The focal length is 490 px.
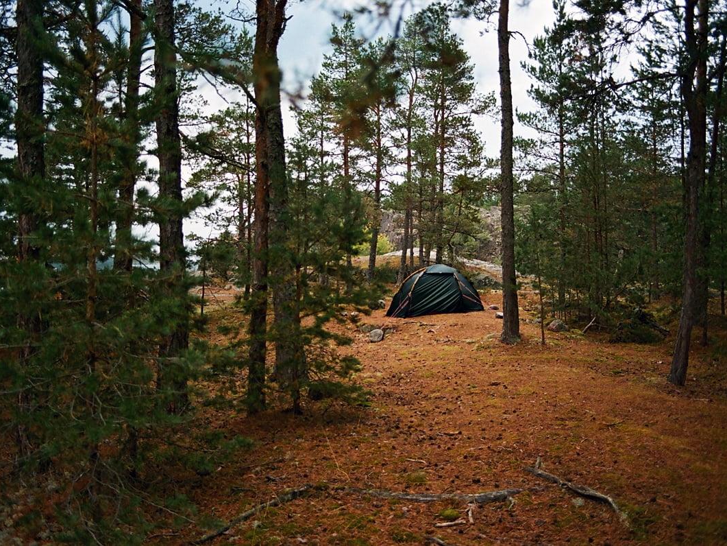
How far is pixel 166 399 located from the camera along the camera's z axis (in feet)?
11.0

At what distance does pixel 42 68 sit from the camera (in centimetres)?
465

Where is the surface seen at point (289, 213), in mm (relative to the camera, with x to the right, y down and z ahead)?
(-864, -691, 5699)

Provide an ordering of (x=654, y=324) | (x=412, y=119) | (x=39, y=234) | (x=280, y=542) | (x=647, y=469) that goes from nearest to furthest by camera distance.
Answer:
(x=39, y=234) < (x=280, y=542) < (x=647, y=469) < (x=654, y=324) < (x=412, y=119)

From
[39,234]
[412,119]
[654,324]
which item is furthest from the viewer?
[412,119]

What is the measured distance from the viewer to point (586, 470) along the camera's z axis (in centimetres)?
447

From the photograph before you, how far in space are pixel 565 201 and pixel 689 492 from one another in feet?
39.8

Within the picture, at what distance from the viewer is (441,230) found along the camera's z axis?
22635 mm

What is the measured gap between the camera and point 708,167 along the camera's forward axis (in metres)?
12.1

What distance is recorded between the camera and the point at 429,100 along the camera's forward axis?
21685mm

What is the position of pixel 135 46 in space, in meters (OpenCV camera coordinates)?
(-1.64, -1.62, 3.48)

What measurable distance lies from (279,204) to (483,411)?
396 centimetres

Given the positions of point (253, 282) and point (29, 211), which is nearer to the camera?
point (29, 211)

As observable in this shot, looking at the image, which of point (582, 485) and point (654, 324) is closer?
point (582, 485)

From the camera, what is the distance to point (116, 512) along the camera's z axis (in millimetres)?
3353

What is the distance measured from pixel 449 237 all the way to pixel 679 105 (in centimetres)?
1405

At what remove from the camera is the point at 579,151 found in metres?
13.6

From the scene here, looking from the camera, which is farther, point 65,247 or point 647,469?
point 647,469

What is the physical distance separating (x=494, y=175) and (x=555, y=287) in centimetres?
929

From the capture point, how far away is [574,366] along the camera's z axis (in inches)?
362

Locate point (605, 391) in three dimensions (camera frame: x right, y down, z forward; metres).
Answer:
(3.49, 1.71, 7.14)

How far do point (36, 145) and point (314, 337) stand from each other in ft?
11.1

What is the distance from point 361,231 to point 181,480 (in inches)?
124
